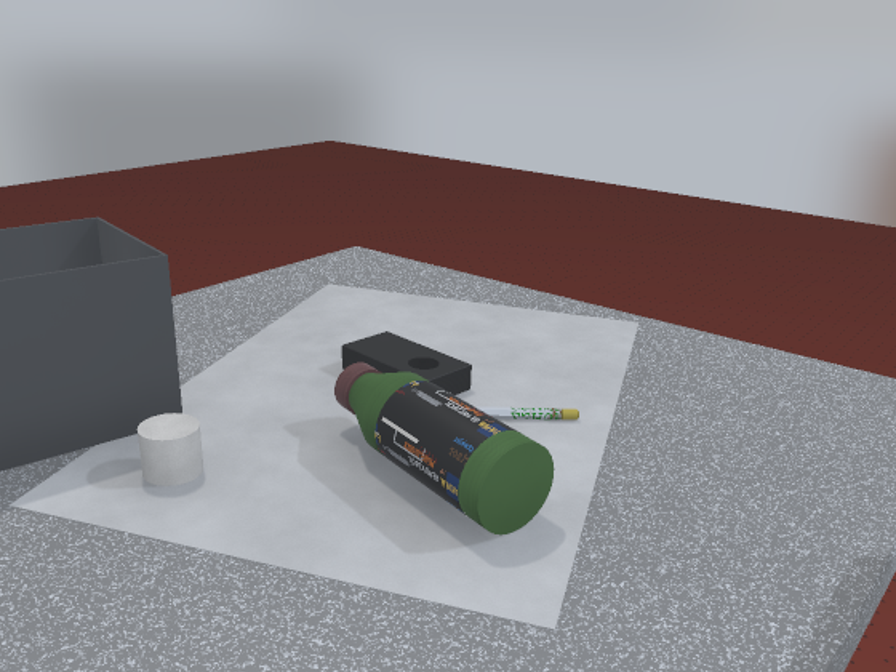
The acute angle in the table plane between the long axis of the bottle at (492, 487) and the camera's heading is 39°.
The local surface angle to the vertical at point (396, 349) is 90°.
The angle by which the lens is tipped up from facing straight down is 69°.
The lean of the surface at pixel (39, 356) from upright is 0°.
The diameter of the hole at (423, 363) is 2 cm.
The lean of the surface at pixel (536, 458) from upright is 0°.
